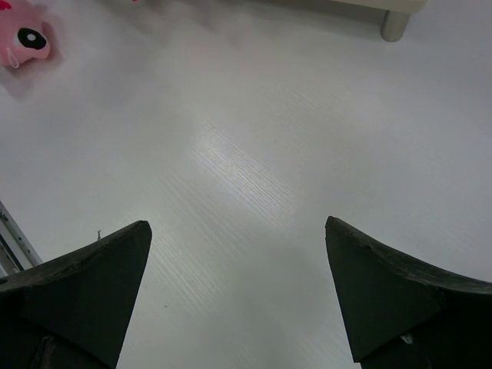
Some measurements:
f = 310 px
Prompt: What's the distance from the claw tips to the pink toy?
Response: roughly 0.434 m

